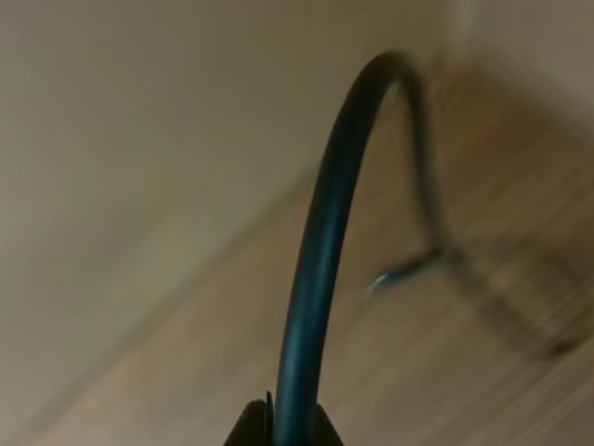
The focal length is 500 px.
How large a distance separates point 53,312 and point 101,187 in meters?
0.124

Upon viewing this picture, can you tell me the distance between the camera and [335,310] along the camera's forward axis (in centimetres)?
41.7

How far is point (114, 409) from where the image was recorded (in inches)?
17.68

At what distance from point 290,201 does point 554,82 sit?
244 mm

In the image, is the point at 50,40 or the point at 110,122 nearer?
the point at 50,40

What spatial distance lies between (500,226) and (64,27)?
0.335m

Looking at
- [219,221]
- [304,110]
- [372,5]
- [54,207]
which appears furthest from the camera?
[219,221]

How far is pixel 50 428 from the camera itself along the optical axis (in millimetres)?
464

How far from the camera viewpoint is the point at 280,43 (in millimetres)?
367

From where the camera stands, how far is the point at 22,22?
0.259 metres

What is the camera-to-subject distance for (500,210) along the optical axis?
407mm

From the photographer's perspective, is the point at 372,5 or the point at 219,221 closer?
the point at 372,5

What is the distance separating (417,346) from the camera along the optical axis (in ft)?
1.255

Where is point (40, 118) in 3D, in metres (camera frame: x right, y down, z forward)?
(-0.153, -0.063, 0.297)

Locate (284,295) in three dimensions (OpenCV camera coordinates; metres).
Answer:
(-0.011, 0.064, 0.440)

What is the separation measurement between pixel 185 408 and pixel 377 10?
1.200 feet

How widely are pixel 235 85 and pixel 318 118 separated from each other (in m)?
0.099

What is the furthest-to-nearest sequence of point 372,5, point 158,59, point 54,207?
point 372,5 > point 54,207 > point 158,59

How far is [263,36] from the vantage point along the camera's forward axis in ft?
1.161

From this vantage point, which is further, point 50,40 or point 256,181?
point 256,181

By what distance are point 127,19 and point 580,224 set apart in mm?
346

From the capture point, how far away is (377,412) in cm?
37.2

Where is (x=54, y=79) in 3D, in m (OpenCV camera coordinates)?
(-0.139, -0.082, 0.287)
